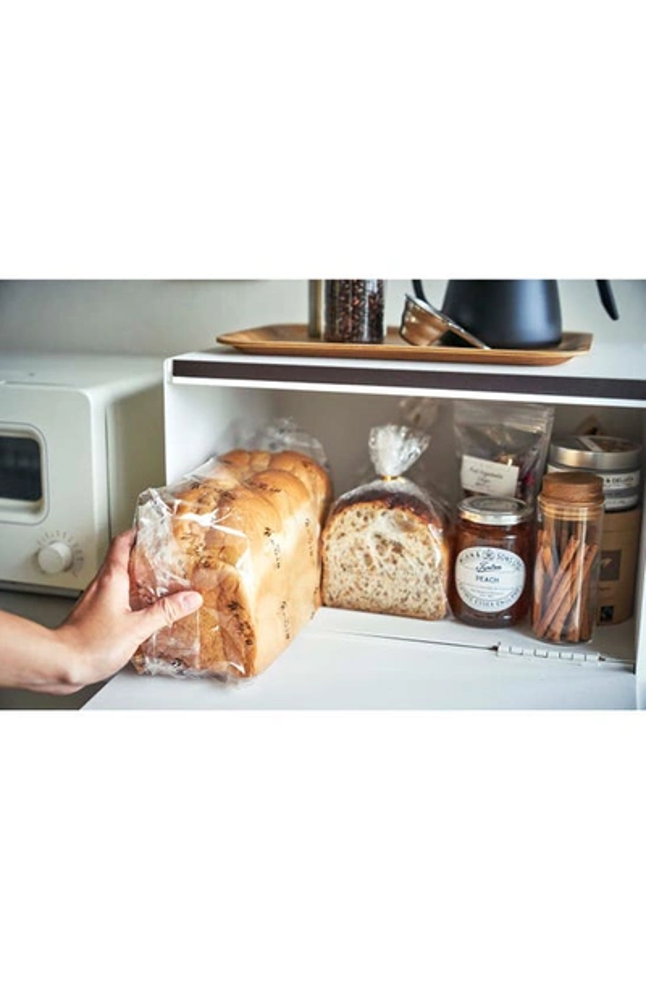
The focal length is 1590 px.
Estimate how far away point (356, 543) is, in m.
1.479
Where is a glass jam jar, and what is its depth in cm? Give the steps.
Pixel: (491, 561)
Edge pixels: (486, 626), (496, 497)
Size in pixels = √((496 − 486)² + (626 − 497)²) = 129 px
Real size ≈ 11.7 cm
Depth = focal length × real size ÷ size in pixels = 1590 × 11.7 ÷ 129 = 144.2 cm
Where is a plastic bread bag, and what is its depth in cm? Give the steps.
Pixel: (233, 556)
Edge pixels: (181, 673), (288, 430)
Size in pixels = √((288 − 181)² + (673 − 430)²) = 266 px
Real size ≈ 22.7 cm
Depth = focal length × real size ÷ size in pixels = 1590 × 22.7 ÷ 266 = 135.7 cm
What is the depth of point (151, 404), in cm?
157.9
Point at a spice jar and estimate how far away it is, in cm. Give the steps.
Pixel: (616, 514)
Edge pixels: (598, 435), (627, 618)
Size in pixels = √((627 − 598)² + (618 − 435)²) = 185 px
Real size ≈ 17.1 cm
Depth = focal length × real size ÷ size in pixels = 1590 × 17.1 ÷ 185 = 147.0 cm
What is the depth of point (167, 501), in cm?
138.0
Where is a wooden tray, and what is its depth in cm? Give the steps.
Pixel: (391, 346)
Edge pixels: (217, 340), (585, 353)
Size in pixels = √((585 − 217)² + (353 − 340)²) = 368 px
Real size ≈ 33.5 cm
Depth = focal length × real size ÷ size in pixels = 1590 × 33.5 ÷ 368 = 144.7 cm
